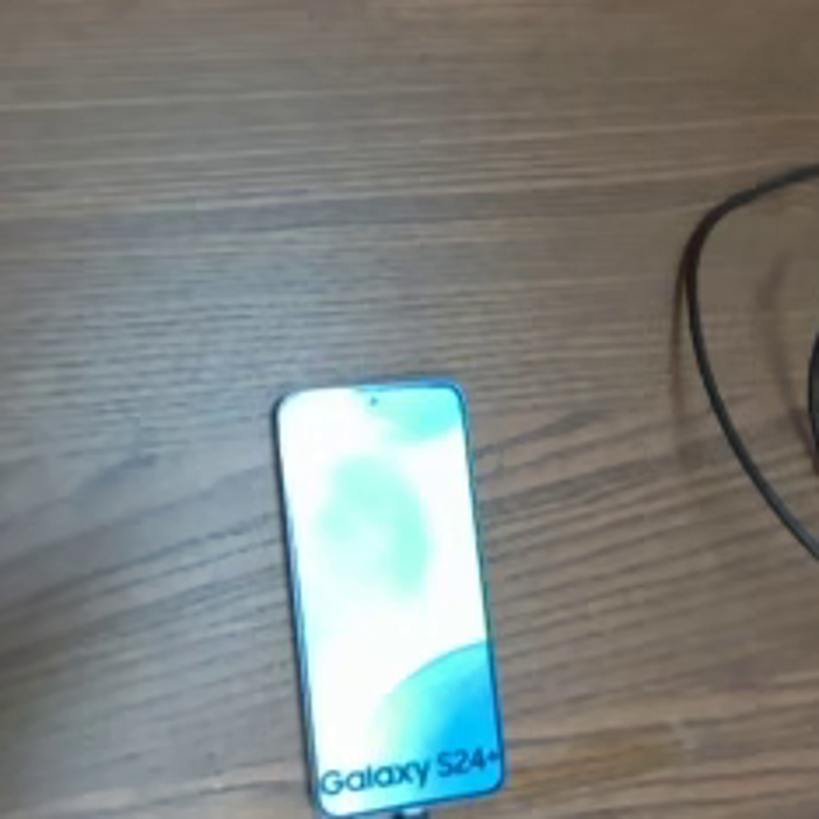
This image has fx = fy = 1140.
Prompt: Edge to edge, how wide is the phone seen at column 372, row 439? (Unit: centimeters) Leave out the unit.
Response: 7.4

Prompt: What length does the phone seen at column 372, row 439 have? (Unit: centimeters) Leave out the unit.
Response: 15.7

Prompt: what is distance of the phone seen at column 372, row 439 to the camera
(Unit: centimeters) Leave out the unit.
Response: 43.6

